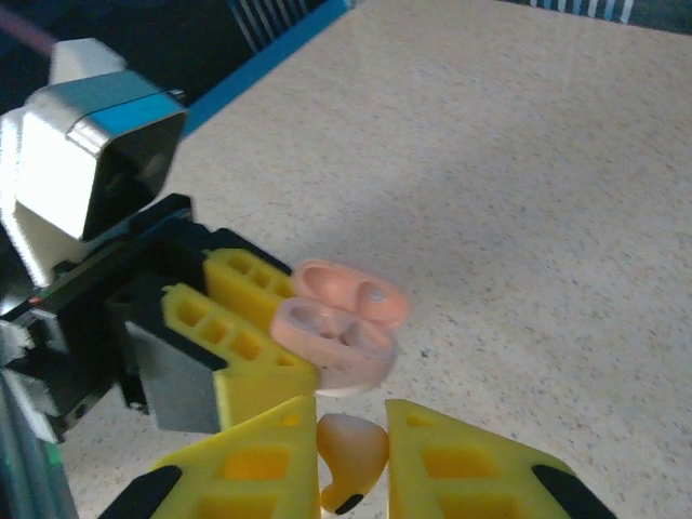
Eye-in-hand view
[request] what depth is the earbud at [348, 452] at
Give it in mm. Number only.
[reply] 82
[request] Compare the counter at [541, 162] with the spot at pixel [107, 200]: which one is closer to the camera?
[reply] spot at pixel [107, 200]
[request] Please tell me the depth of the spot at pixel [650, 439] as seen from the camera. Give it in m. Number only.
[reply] 0.254
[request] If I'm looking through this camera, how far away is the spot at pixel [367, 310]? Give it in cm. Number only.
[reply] 16.7
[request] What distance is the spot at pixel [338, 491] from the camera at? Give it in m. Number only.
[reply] 0.085
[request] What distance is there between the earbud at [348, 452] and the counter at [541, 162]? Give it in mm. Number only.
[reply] 378
